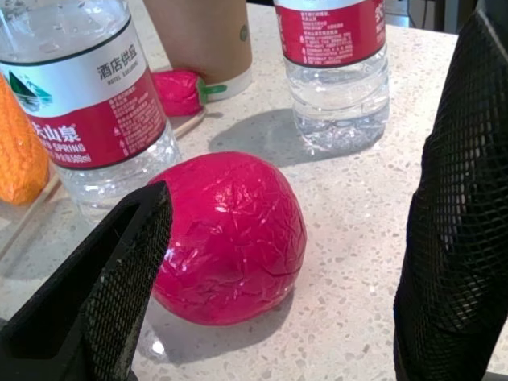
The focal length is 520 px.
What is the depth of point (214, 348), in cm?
24.8
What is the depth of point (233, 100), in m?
0.41
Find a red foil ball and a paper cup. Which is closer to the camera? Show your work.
Red foil ball: at (230, 237), depth: about 21.2 cm
Paper cup: at (198, 6), depth: about 35.2 cm
Comparison: 21.2 < 35.2
Closer: red foil ball
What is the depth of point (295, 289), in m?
0.27
